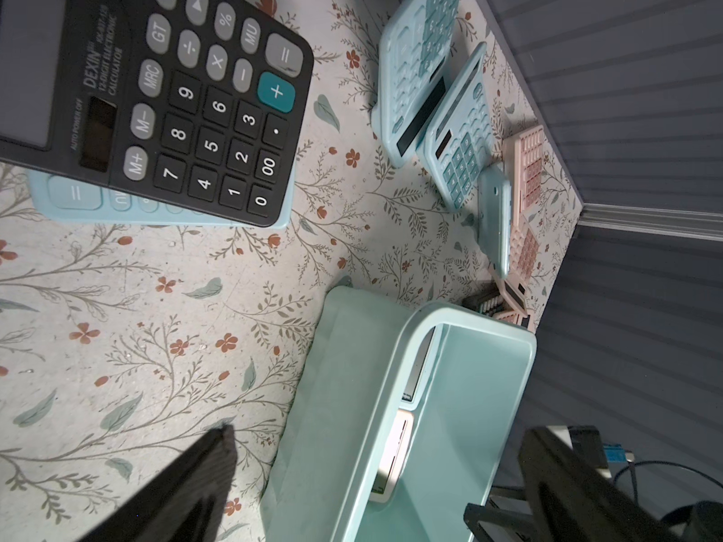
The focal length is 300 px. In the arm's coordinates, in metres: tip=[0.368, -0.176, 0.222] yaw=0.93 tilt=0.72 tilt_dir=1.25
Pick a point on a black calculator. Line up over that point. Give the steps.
Black calculator: at (137, 102)
Going straight down, the gripper lands at: (211, 284)
Error right in the image ~ -0.033 m
Error up in the image ~ 0.114 m
Image right, in the arm's axes = (cos(yaw), sin(yaw)) = (cos(0.93), sin(0.93)) = (0.598, 0.802)
Image up, in the arm's axes = (-sin(yaw), cos(yaw)) = (-0.802, 0.598)
Move = error right * image right + error up * image up = -0.033 * (0.598, 0.802) + 0.114 * (-0.802, 0.598) = (-0.111, 0.042) m
Target = tip + move = (0.368, -0.176) + (-0.111, 0.042) = (0.257, -0.134) m
Length of the move = sqrt((-0.111)**2 + 0.042**2) = 0.119 m
Lined up already (within 0.02 m)? 0.119 >= 0.02, so no
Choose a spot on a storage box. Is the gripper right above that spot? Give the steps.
Storage box: at (340, 376)
Going straight down, the gripper lands at: (211, 284)
Error right in the image ~ 0.072 m
Error up in the image ~ -0.071 m
Image right, in the arm's axes = (cos(yaw), sin(yaw)) = (cos(0.93), sin(0.93)) = (0.598, 0.802)
Image up, in the arm's axes = (-sin(yaw), cos(yaw)) = (-0.802, 0.598)
Move = error right * image right + error up * image up = 0.072 * (0.598, 0.802) + (-0.071) * (-0.802, 0.598) = (0.100, 0.015) m
Target = tip + move = (0.368, -0.176) + (0.100, 0.015) = (0.468, -0.161) m
Length of the move = sqrt(0.100**2 + 0.015**2) = 0.101 m
Lined up (within 0.02 m)? 0.101 >= 0.02, so no
